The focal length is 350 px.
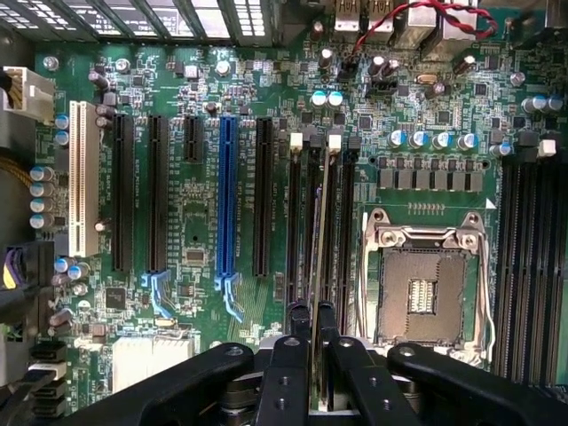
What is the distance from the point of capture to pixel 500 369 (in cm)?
20.5

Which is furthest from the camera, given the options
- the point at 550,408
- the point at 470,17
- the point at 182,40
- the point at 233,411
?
the point at 182,40

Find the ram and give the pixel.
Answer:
(321,240)

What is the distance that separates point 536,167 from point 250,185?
6.51 inches

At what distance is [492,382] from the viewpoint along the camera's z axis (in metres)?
0.085

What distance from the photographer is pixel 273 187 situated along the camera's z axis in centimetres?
20.4

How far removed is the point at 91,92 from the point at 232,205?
106 millimetres

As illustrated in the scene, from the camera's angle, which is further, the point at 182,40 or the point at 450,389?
the point at 182,40

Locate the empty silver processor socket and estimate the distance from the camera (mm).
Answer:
[430, 285], 204 mm

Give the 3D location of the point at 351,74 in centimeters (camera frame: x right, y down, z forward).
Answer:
(3.8, -7.9, 19.4)

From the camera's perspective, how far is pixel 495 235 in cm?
20.4

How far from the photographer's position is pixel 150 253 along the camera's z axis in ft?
0.643

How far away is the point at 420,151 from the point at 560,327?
0.439 feet

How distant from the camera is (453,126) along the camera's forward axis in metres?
0.201

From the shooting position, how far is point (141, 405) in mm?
75

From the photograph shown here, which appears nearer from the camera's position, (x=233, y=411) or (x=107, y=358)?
(x=233, y=411)

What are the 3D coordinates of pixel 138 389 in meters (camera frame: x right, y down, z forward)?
(-0.034, 0.041, 0.081)

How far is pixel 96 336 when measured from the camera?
209 mm

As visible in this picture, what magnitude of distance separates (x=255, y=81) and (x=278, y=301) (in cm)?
12.9

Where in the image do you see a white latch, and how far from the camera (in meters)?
[335, 140], 0.184 meters
